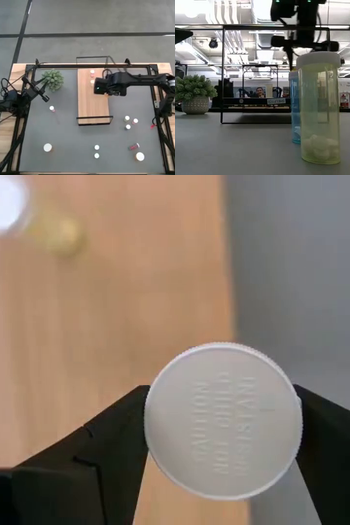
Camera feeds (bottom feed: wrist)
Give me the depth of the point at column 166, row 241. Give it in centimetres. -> It's 18.4 centimetres away.
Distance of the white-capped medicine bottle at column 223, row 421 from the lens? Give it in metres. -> It's about 0.089 metres away.
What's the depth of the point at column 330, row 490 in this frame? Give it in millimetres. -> 76 millimetres.
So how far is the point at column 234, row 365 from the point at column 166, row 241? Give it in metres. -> I get 0.120 metres.
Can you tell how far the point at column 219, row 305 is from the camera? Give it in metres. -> Roughly 0.183 metres.
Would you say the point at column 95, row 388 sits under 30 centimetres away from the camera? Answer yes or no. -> yes
